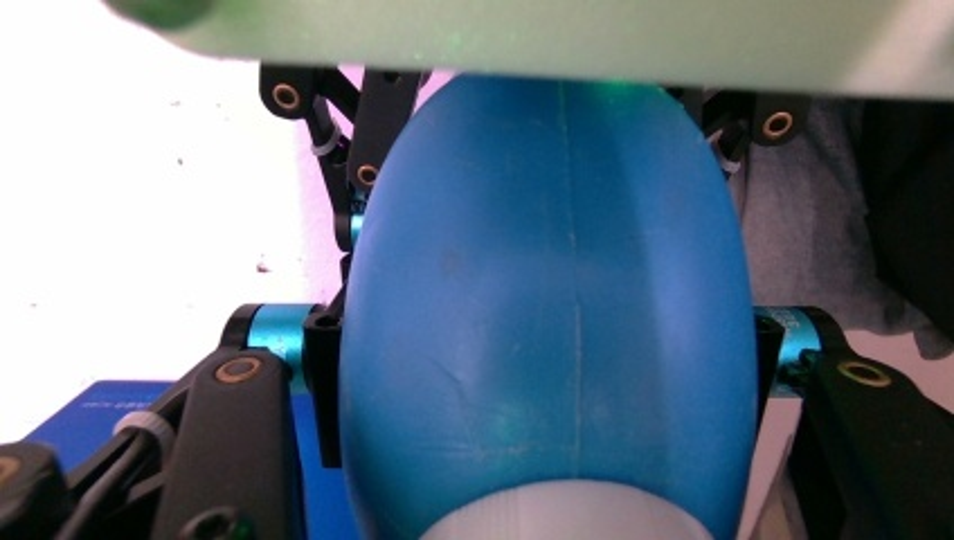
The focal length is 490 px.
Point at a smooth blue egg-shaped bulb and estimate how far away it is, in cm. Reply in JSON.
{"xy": [547, 347], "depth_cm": 6.2}
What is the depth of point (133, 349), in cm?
32.5
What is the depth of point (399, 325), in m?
0.07
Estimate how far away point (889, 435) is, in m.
0.06
